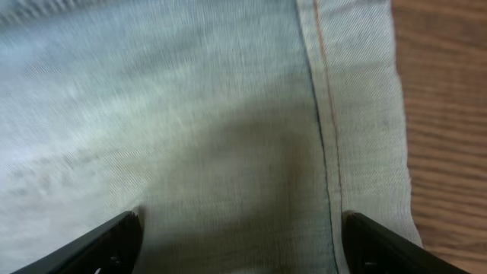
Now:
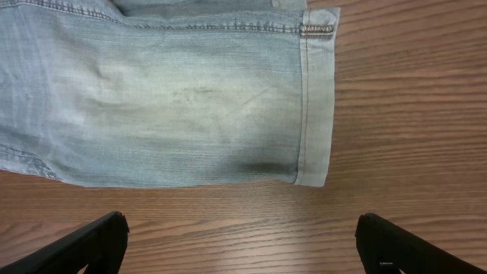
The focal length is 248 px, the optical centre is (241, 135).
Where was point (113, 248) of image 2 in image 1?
on the gripper
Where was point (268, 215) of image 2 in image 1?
out of view
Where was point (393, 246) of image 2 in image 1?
on the gripper
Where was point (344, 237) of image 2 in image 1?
out of view
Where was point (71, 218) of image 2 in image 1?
out of view
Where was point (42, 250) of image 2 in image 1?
on the gripper
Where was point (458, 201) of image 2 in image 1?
out of view
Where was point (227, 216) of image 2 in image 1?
out of view
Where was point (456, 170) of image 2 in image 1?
out of view
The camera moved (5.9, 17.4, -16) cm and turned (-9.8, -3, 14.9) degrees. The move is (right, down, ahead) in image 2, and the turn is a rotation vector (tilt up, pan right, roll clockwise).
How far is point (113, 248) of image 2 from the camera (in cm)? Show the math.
Match in image 1: it moves with the camera, so can't triangulate
Estimated depth ≈ 8.7 cm
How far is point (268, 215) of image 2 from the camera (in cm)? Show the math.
Match in image 1: out of view, so can't triangulate
Estimated depth ≈ 31.2 cm
